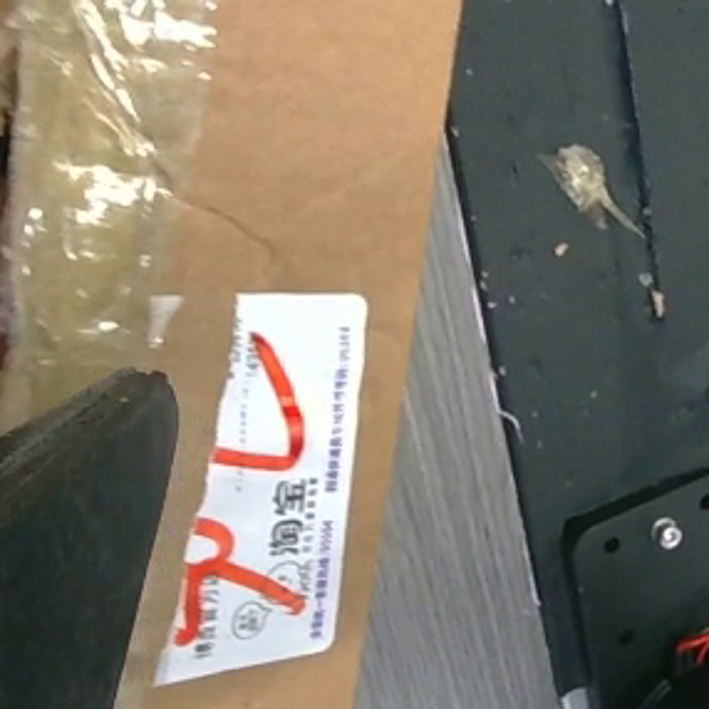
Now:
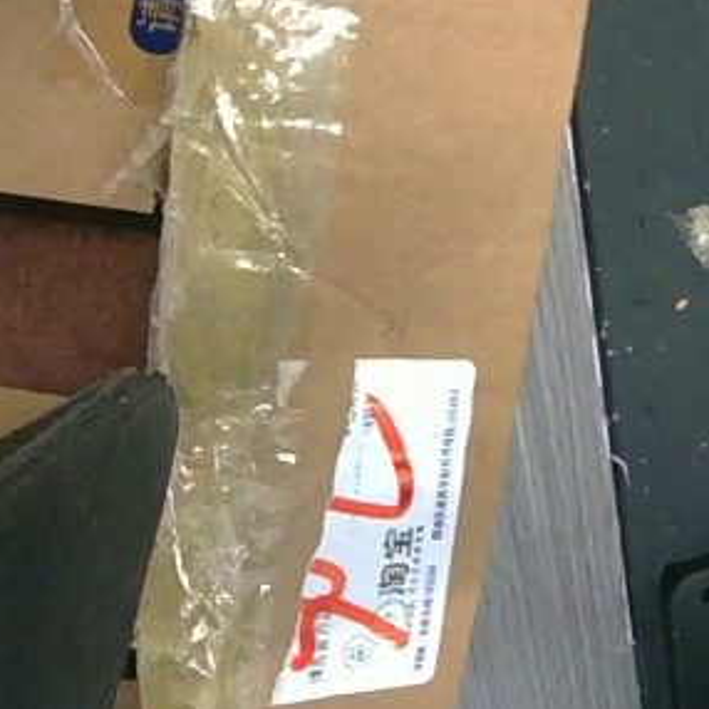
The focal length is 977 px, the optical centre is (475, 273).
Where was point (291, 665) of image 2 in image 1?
[175, 639]
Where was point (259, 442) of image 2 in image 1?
hidden
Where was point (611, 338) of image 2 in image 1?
[491, 289]
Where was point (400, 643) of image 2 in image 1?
[295, 608]
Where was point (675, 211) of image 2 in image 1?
[546, 154]
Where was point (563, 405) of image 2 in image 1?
[448, 362]
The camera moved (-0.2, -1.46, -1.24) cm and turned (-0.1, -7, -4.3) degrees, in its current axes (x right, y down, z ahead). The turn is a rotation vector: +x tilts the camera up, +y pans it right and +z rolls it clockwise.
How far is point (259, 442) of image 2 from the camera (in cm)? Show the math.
Match in image 1: hidden, so can't triangulate
Depth by eye ≈ 18.3 cm
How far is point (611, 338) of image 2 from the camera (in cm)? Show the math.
Match in image 1: (491, 289)
Lens distortion: small
Corrected for the turn = (491, 289) rotated by (0.1, 7, 4.3) degrees = (610, 293)
Parallax in y = 293 - 338 = -45 px
Pixels from centre = 293 - 273 = 20 px
Depth = (focal length × move down - pixels from centre × move ahead) / parallax = (977 × (-1.46) - 20 × (-1.24)) / (-45) = (-1426.42 - (-24.8)) / (-45) = -1401.62 / (-45) = 31.1 cm
